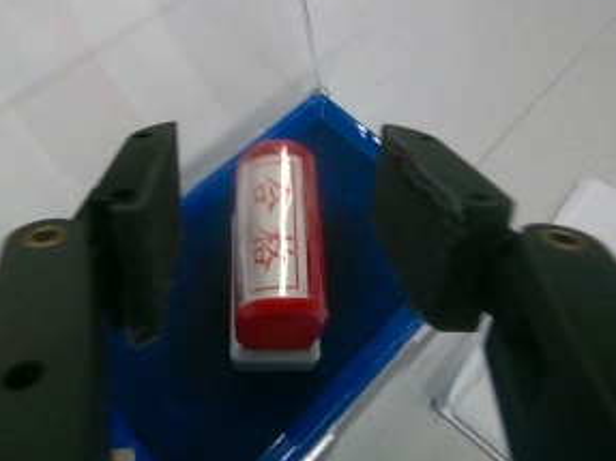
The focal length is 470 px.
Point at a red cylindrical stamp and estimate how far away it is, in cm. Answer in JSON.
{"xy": [280, 271], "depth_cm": 10.7}
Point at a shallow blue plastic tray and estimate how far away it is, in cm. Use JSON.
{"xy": [198, 412], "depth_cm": 12.9}
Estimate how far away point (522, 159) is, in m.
0.184
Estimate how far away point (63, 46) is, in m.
0.218
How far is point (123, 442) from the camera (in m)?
0.125
